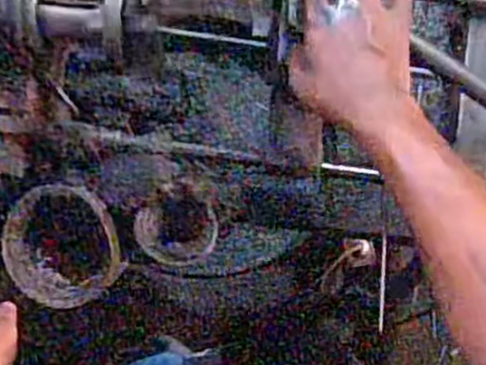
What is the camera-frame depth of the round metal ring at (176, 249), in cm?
76.2
